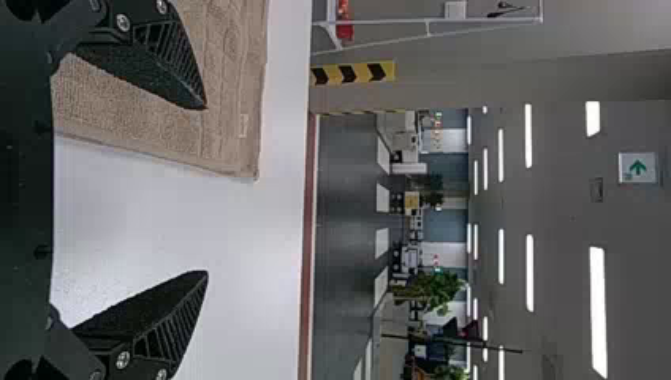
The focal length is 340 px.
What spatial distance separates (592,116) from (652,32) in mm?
2038

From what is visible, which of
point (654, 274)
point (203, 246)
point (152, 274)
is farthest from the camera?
point (654, 274)

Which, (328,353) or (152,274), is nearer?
(152,274)

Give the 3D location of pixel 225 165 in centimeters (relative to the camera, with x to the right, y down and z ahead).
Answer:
(-12.5, -2.5, 37.3)

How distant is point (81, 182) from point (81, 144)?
1.05 inches

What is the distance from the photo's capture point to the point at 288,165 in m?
0.56

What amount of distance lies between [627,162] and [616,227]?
864mm

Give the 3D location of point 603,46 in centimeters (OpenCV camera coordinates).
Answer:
(141.0, -76.0, 182.4)

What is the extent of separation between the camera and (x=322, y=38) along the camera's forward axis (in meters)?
2.21

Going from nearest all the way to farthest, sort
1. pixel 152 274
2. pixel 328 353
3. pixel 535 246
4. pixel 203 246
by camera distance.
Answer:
pixel 152 274 < pixel 203 246 < pixel 328 353 < pixel 535 246

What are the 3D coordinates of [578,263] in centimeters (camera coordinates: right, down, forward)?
(272.4, 86.0, 390.1)

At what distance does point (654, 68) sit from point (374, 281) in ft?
17.21

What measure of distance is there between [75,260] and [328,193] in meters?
3.47

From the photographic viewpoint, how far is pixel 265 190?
49.1cm

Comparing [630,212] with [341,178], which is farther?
[341,178]

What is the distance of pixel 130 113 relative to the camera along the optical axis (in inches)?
10.29

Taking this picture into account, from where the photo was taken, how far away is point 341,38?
2.10m

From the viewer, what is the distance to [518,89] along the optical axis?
232.9 centimetres

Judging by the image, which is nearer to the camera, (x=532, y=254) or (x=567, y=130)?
(x=567, y=130)

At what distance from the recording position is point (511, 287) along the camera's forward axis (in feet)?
22.81

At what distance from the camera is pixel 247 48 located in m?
0.42

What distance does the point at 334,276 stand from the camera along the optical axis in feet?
12.94

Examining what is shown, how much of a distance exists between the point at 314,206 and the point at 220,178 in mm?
2827
